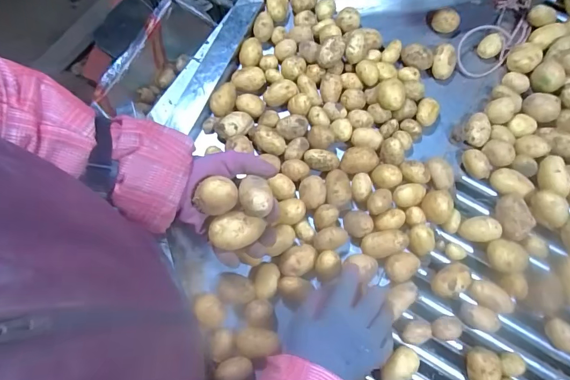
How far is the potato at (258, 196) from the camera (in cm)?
40.8
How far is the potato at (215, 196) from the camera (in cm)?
41.4
